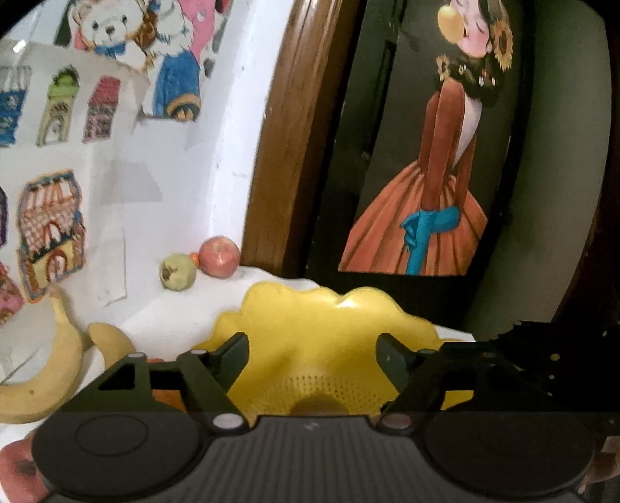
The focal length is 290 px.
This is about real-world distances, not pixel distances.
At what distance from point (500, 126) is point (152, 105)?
1041 millimetres

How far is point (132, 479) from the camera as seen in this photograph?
0.110 ft

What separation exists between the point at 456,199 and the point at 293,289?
2.561 ft

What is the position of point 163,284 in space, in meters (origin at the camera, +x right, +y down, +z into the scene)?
(-0.212, 0.024, 0.371)

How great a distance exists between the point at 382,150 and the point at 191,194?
47.9 centimetres

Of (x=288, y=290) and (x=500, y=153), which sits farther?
(x=500, y=153)

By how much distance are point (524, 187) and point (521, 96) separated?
48.9 cm

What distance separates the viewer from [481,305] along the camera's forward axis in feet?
4.322

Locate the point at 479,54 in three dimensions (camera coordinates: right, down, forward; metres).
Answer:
(0.538, -0.685, 0.608)

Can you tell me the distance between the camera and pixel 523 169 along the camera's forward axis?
1.096 metres

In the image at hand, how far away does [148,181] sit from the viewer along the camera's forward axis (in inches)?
11.38

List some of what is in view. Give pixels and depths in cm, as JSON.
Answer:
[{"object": "white table", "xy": [185, 313], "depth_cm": 33.8}, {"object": "orange dress", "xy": [424, 204], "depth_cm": 78.2}, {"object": "green fruit", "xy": [177, 271], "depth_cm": 35.8}, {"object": "red apple", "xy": [218, 257], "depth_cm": 41.3}]

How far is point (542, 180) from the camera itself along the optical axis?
0.938m

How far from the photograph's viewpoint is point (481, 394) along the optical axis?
6.4cm

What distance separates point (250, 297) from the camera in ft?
0.727

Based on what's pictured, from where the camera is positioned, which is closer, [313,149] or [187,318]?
[187,318]

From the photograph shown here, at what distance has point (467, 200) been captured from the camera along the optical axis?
2.755ft
